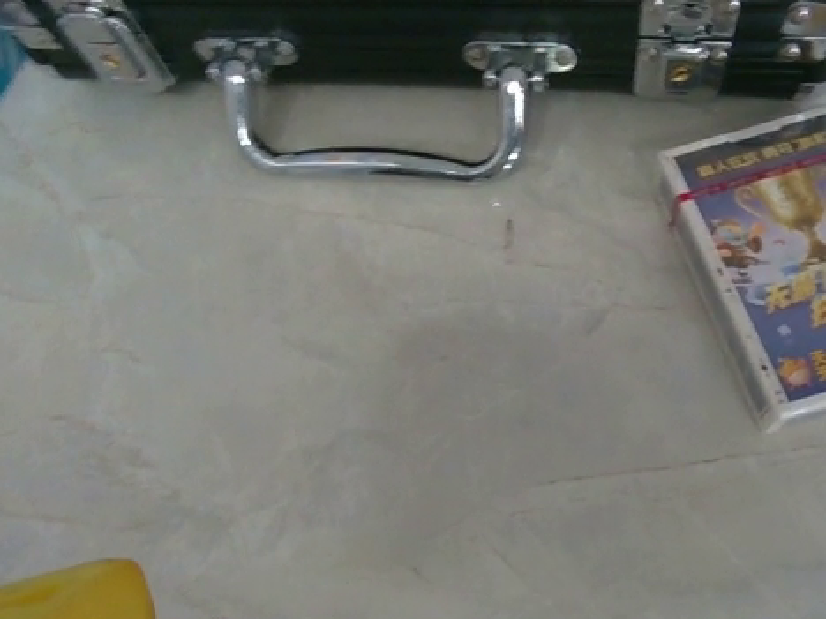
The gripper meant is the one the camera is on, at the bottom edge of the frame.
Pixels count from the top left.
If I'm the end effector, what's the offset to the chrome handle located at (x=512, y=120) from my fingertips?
0.007 m to the right / 0.037 m up / 0.163 m forward

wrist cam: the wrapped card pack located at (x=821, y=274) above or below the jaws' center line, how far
0.005 m up

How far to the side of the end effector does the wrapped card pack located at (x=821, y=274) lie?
0.090 m to the right

